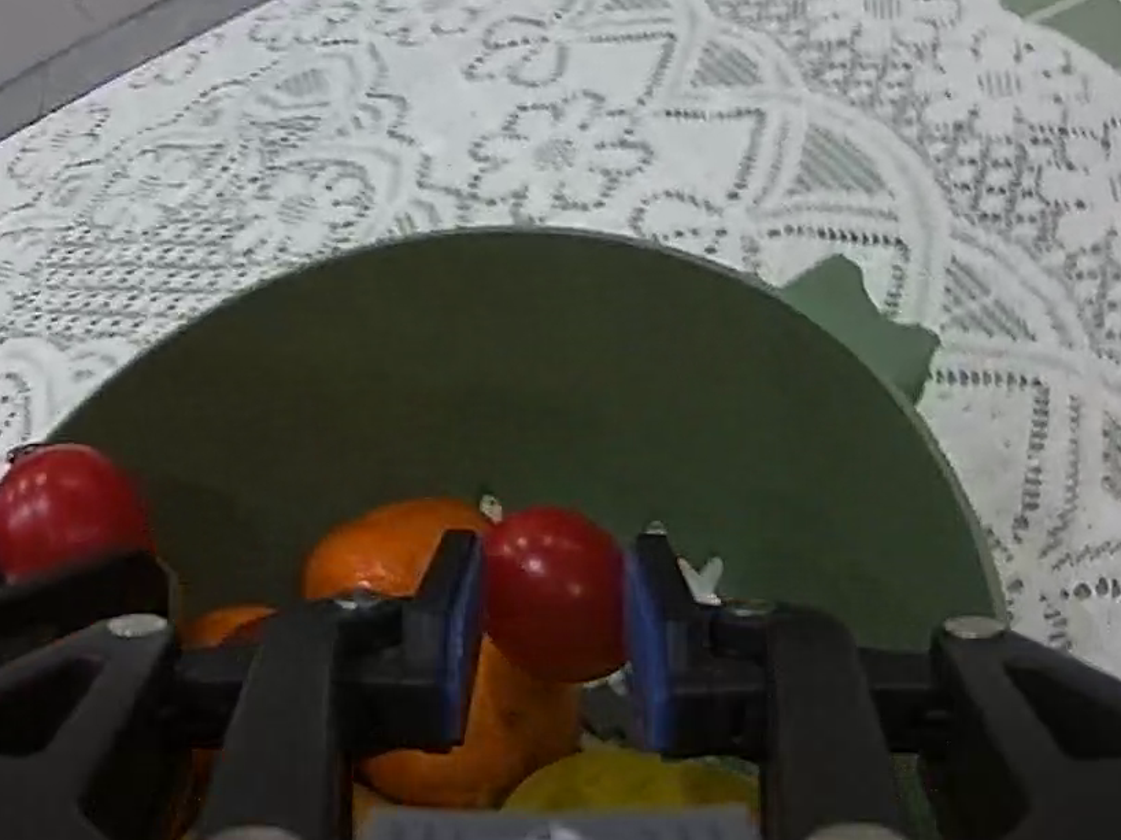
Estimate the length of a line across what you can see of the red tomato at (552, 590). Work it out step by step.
Actual size ≈ 2.5 cm
Edge pixels: (552, 507), (554, 681)
Size in the image = sqrt((554 - 552)^2 + (681 - 507)^2) = 174 px
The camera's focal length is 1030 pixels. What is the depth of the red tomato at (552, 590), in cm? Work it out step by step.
Distance from the camera = focal length * actual size / size in the image = 1030 * 2.5 / 174 = 14.8 cm
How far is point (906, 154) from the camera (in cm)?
30.8
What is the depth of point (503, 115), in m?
0.38
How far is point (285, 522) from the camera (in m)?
0.23
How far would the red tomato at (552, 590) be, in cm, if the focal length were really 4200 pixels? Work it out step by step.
Distance from the camera = focal length * actual size / size in the image = 4200 * 2.5 / 174 = 60.3 cm
